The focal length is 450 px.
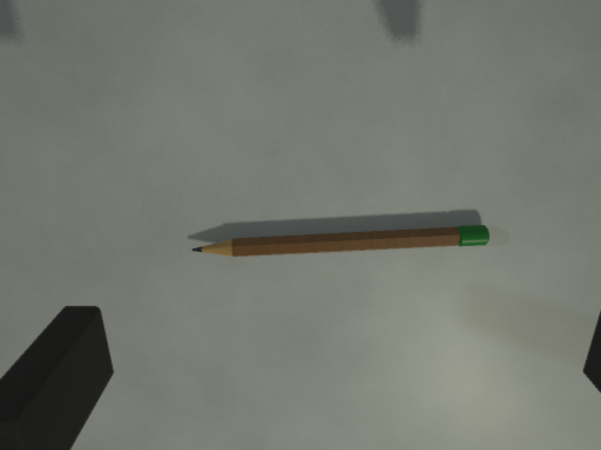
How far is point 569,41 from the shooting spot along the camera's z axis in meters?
0.148

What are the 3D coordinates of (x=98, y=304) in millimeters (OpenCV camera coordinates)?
(-84, 33, 186)

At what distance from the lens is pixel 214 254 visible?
0.177 metres

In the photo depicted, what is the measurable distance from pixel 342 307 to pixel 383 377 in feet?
0.132

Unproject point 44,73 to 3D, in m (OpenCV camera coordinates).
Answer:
(-0.088, -0.052, 0.154)

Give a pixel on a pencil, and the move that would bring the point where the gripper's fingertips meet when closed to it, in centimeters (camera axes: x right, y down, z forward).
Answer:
(350, 241), offset (0.8, -2.0, 6.4)

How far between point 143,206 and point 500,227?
136 millimetres

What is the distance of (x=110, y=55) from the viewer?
15.2 centimetres

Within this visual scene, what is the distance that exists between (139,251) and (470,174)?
130 mm

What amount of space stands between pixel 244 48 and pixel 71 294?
4.76 inches

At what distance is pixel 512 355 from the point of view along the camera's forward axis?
19.2 cm

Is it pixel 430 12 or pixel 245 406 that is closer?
pixel 430 12

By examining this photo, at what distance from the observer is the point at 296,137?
0.160 metres

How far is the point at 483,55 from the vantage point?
0.150 meters

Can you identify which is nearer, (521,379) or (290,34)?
(290,34)

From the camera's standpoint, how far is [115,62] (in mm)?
152

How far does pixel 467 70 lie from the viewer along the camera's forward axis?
152mm

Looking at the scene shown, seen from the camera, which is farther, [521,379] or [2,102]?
[521,379]
